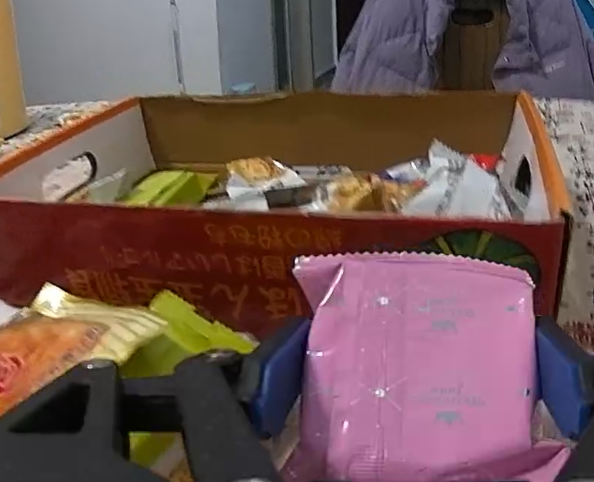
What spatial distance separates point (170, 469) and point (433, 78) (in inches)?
44.54

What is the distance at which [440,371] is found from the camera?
0.389ft

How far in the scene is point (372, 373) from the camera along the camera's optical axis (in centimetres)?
12.1

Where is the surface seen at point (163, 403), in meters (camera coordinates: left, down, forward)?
(0.024, 0.028, 0.094)

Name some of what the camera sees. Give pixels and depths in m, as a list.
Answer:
- pink packet (420, 369): 0.119 m

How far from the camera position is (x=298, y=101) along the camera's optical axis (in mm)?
429

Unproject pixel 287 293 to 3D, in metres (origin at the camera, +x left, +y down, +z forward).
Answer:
(0.004, 0.022, 0.238)

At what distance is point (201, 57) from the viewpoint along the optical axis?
280.4 cm

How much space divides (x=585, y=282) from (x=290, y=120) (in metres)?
0.26

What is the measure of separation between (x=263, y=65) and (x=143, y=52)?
79.3 centimetres

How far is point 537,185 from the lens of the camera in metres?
0.26

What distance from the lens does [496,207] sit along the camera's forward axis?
0.820 ft

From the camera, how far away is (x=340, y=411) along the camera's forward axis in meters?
0.12

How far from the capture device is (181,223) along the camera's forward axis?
236 mm

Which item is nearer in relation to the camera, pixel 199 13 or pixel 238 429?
pixel 238 429

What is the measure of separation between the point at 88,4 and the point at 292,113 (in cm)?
294.0

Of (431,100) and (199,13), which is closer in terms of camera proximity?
(431,100)

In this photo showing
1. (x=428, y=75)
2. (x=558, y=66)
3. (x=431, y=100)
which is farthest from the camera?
(x=428, y=75)
